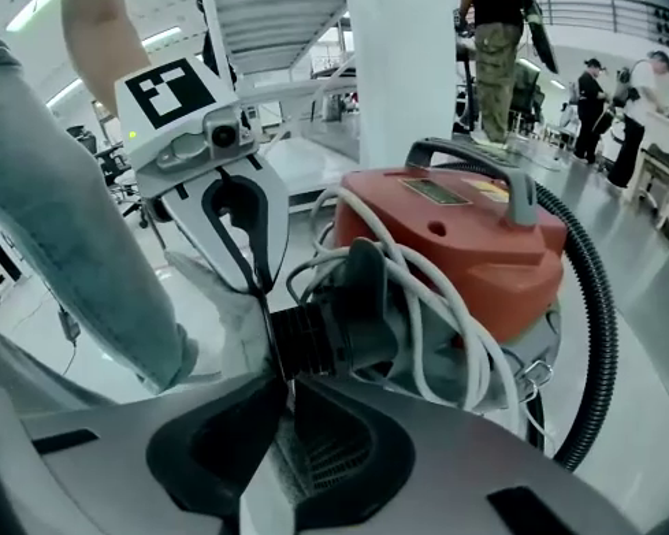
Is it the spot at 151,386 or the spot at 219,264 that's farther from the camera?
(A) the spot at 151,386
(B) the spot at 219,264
(A)
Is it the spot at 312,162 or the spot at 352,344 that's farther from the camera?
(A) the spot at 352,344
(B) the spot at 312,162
(B)
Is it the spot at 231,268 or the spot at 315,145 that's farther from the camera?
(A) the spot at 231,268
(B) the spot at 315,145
(B)
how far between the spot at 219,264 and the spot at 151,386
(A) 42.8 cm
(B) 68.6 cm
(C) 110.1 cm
(A)
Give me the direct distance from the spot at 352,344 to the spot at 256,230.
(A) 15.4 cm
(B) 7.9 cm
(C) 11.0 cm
(C)
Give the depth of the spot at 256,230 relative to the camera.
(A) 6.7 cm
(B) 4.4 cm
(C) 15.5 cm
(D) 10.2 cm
(C)
